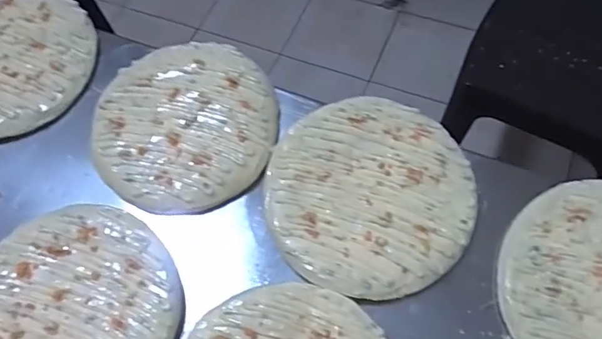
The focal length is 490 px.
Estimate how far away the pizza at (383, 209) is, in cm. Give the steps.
Opposite edges: (263, 198), (477, 198)
Actual size ≈ 20.9 cm
Size in the image = 477 - 263 = 214 px
Distance from the camera = focal length * actual size / size in the image = 490 * 20.9 / 214 = 47.9 cm
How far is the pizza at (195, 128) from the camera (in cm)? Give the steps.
Opposite edges: (91, 128), (278, 128)
Actual size ≈ 19.8 cm
Size in the image = 278 - 91 = 187 px
Distance from the camera = focal length * actual size / size in the image = 490 * 19.8 / 187 = 51.9 cm
